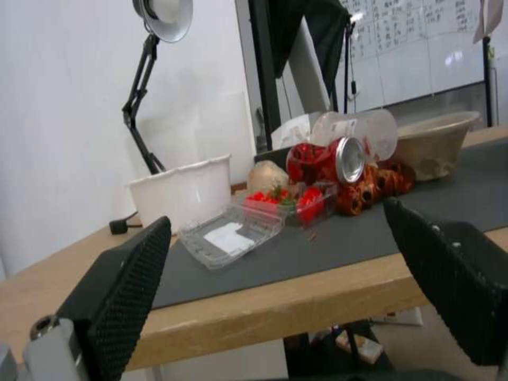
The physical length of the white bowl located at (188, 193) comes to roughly 186 mm.
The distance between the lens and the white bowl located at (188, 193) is 478 mm.
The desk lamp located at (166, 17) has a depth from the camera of 550 mm.
